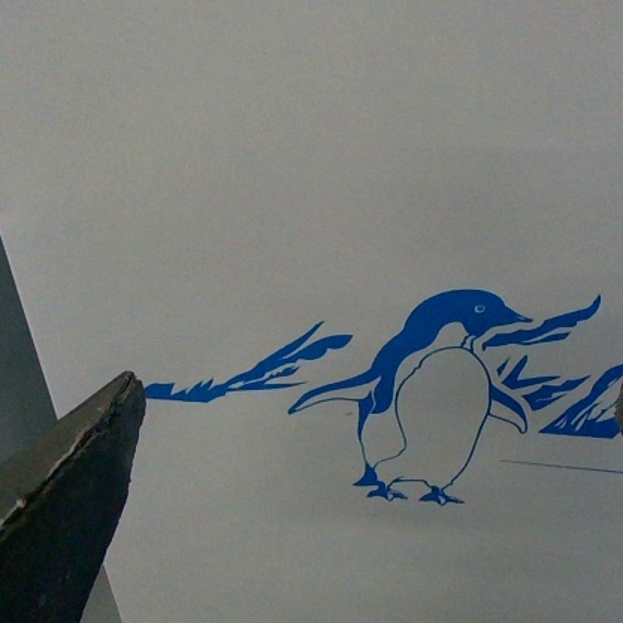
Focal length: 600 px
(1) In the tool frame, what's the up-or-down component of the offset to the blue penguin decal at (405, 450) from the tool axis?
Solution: In the end effector frame, the vertical misalignment between the approach axis and the blue penguin decal at (405, 450) is 0.145 m down.
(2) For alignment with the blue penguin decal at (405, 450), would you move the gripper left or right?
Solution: The lateral correction needed for the blue penguin decal at (405, 450) is to the right.
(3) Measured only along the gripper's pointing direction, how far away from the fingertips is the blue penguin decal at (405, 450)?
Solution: Looking down the gripper's axis, the fingertips are behind the blue penguin decal at (405, 450) by 0.125 m.
